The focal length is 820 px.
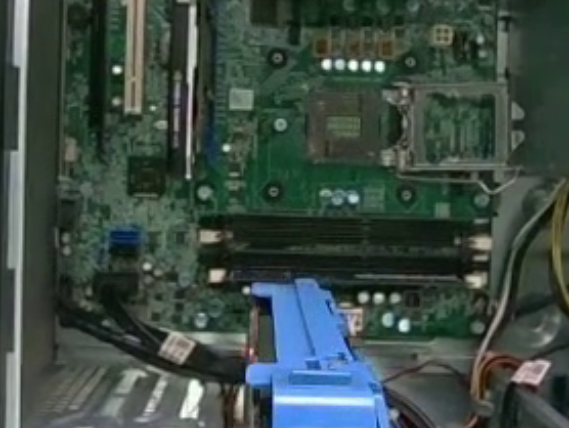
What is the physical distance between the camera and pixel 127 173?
452 millimetres

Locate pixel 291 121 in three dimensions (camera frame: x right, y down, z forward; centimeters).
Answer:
(0.4, -5.2, 45.6)

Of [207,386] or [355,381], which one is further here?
[207,386]

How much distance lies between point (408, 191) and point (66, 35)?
0.21 metres

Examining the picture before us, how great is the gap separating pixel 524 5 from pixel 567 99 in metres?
0.09

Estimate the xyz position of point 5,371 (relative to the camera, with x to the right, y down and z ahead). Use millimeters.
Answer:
(-105, 59, 306)

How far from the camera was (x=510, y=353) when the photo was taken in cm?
47.1

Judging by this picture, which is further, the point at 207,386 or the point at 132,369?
the point at 132,369

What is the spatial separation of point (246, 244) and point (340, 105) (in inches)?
3.69

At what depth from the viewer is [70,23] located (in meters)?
0.45

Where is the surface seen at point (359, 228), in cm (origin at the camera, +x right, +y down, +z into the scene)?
(4.1, 0.8, 45.5)

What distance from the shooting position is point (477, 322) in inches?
18.27

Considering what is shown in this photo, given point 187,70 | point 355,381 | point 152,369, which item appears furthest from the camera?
point 152,369

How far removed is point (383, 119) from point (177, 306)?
0.16 metres

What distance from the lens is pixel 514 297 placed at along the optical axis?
1.525ft

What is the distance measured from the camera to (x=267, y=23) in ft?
1.48

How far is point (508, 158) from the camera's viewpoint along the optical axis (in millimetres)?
441

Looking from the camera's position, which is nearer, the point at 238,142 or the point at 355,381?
the point at 355,381

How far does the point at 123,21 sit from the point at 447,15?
181mm

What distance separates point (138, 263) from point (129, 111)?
0.277ft

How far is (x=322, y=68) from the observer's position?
453 millimetres

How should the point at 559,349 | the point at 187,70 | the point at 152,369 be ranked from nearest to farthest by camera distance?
1. the point at 187,70
2. the point at 152,369
3. the point at 559,349

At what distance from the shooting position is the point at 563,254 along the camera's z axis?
0.48 meters
